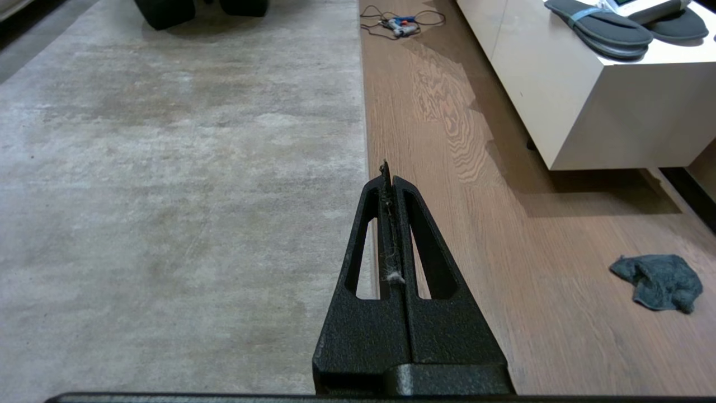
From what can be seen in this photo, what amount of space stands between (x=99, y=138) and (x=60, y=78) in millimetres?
513

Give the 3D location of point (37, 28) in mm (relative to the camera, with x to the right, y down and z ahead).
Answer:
(-1555, -874, 1739)

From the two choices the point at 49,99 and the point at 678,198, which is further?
the point at 49,99

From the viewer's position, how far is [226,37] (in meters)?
1.661

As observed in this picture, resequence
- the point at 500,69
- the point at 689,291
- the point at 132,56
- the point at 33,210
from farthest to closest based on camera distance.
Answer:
the point at 132,56
the point at 500,69
the point at 33,210
the point at 689,291

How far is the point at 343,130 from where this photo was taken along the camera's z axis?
1220 mm

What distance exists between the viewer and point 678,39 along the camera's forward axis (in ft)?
2.506

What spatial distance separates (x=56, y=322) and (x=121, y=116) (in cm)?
77.7

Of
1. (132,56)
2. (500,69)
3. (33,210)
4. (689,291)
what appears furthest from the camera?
(132,56)

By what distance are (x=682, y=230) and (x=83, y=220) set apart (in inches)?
63.05

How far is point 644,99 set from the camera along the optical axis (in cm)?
78.4

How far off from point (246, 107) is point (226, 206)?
0.474 metres

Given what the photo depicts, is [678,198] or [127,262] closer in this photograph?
[127,262]

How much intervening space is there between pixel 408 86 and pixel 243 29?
889 mm

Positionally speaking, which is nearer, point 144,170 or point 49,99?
point 144,170

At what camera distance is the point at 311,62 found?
1513 millimetres

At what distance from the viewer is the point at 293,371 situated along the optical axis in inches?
28.30

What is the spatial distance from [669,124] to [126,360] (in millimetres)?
1325

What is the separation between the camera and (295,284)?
849mm

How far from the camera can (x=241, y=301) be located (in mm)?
825

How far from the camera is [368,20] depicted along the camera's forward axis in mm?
1783

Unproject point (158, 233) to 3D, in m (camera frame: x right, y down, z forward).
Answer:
(-0.525, 0.068, 0.944)

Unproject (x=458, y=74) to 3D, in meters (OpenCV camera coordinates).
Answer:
(0.409, -0.541, 1.461)
